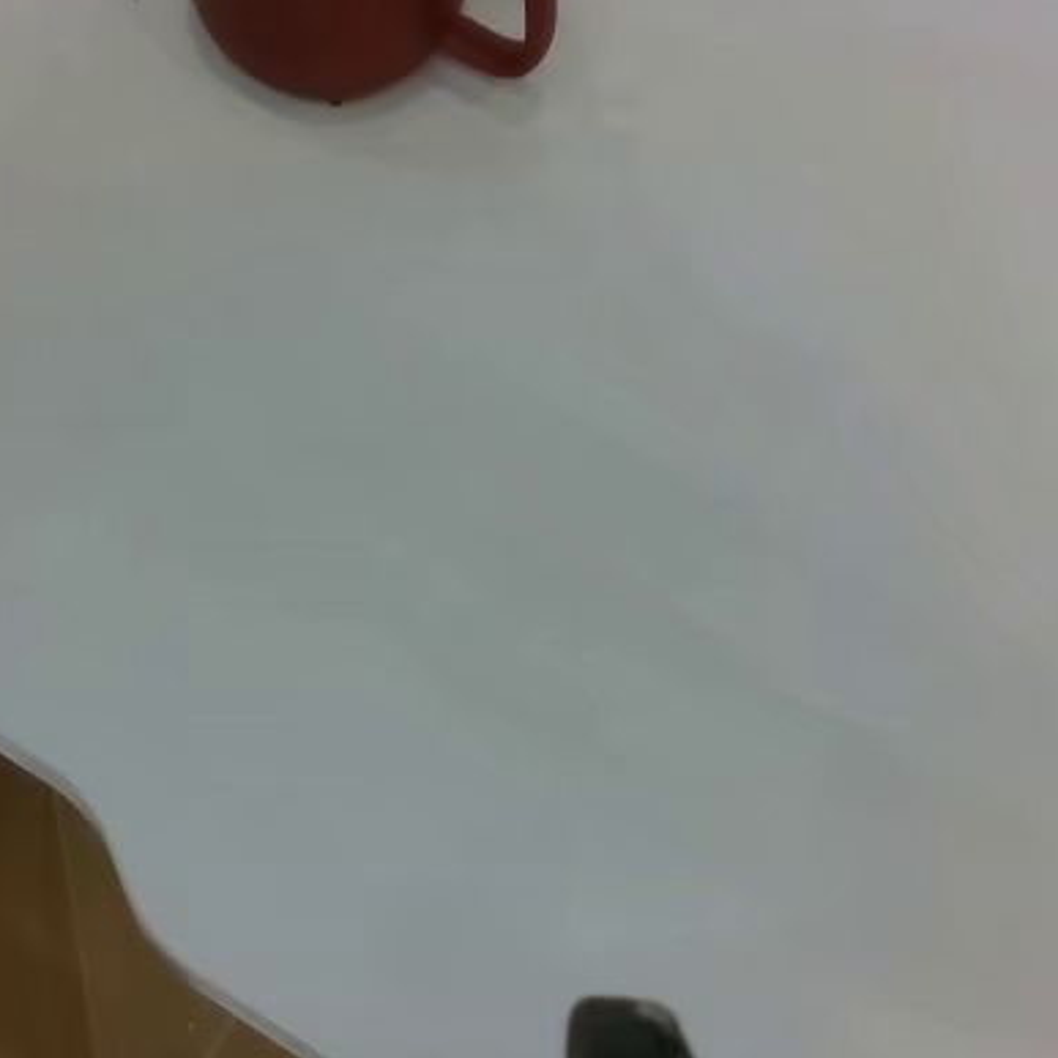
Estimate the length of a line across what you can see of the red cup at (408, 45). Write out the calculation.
Real size ≈ 10.7 cm
Edge pixels: (220, 45), (548, 45)
Apparent size = 548 - 220 = 328 px
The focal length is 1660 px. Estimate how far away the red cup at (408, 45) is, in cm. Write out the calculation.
Depth = focal length * real size / apparent size = 1660 * 10.7 / 328 = 54.2 cm
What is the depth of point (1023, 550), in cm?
51.3
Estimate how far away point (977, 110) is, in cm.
57.4
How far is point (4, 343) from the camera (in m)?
0.522
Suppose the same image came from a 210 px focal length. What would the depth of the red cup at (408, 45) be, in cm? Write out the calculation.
Depth = focal length * real size / apparent size = 210 * 10.7 / 328 = 6.9 cm
